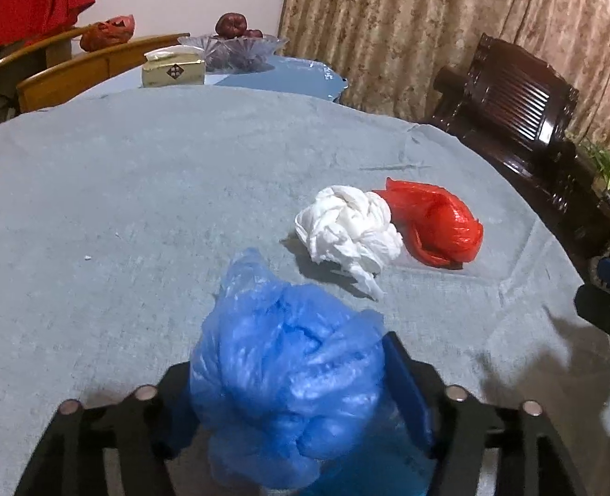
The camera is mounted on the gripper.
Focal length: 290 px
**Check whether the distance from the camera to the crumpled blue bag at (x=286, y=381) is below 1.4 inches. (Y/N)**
N.

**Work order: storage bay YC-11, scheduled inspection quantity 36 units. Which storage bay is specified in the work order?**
YC-11

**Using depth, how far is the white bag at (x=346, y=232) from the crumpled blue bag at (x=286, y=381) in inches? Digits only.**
3.7

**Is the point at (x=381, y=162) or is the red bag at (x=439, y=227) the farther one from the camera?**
point at (x=381, y=162)

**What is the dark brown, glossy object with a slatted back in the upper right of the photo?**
A wooden chair.

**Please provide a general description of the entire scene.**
A black gripper holds a crumpled blue plastic bag above a table covered with a grey cloth, on which a knotted white bag and a red bag also rest. In the background are wooden seating, a patterned curtain, and a second surface with several items on it.

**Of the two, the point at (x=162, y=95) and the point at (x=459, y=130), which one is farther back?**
point at (x=459, y=130)

